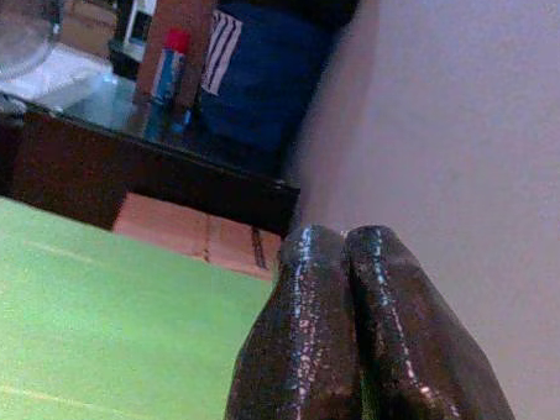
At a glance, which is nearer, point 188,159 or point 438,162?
point 438,162

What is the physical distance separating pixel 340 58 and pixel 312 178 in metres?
0.265

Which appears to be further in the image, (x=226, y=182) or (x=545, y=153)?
(x=226, y=182)

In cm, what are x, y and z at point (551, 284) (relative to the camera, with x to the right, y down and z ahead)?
(19.2, 5.3, 34.3)

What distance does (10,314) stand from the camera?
0.403 metres

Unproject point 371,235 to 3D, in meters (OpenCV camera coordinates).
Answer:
(0.016, 0.005, 0.087)

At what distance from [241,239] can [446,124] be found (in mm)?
463

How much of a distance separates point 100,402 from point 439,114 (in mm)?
451

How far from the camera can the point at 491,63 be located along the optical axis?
498 millimetres

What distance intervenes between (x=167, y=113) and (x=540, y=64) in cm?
85.1

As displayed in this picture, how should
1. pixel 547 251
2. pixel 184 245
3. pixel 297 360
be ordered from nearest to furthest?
pixel 297 360 < pixel 547 251 < pixel 184 245

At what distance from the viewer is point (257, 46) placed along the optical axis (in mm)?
1071

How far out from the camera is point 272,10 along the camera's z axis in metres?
1.052

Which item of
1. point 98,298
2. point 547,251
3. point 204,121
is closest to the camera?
point 547,251

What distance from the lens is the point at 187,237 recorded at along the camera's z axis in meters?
0.838

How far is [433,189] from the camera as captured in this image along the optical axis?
535 millimetres

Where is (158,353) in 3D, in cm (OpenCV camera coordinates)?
(-10.2, 12.2, 42.6)

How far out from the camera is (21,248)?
0.485 metres

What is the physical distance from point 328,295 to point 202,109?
112.4 cm

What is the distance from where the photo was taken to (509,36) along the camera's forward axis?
1.575 ft

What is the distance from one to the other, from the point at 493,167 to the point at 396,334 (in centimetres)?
42.5

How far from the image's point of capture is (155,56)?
3.937ft

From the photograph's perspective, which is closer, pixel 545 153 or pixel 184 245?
pixel 545 153
